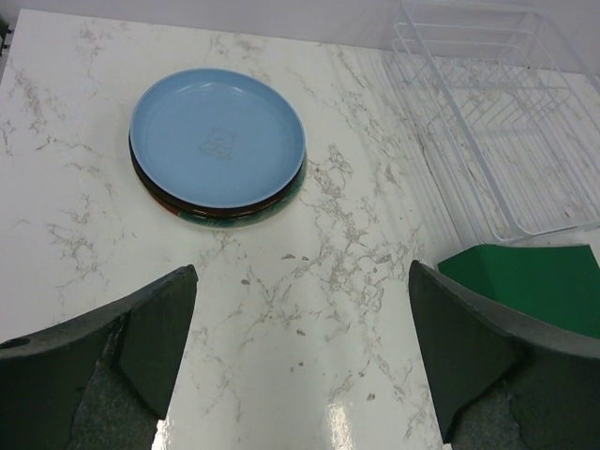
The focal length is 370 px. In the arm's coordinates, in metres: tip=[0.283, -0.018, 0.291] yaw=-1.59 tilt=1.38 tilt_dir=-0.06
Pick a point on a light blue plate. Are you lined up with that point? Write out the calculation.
Light blue plate: at (217, 140)
Spot straight below the gripper: (250, 366)
Offset right in the image ≈ -0.061 m
Offset up in the image ≈ 0.253 m
Image right, in the arm's axes = (cos(yaw), sin(yaw)) = (cos(-1.59), sin(-1.59)) = (-0.019, -1.000)
Image up, in the arm's axes = (-sin(yaw), cos(yaw)) = (1.000, -0.019)
Move = offset right · image right + offset up · image up = -0.061 · (-0.019, -1.000) + 0.253 · (1.000, -0.019) = (0.254, 0.056) m
Target = tip + move = (0.283, -0.018) + (0.254, 0.056) = (0.537, 0.038) m
Length of the move = √(0.254² + 0.056²) = 0.260 m
Lined up (within 0.02 m)? 0.260 ≥ 0.02, so no
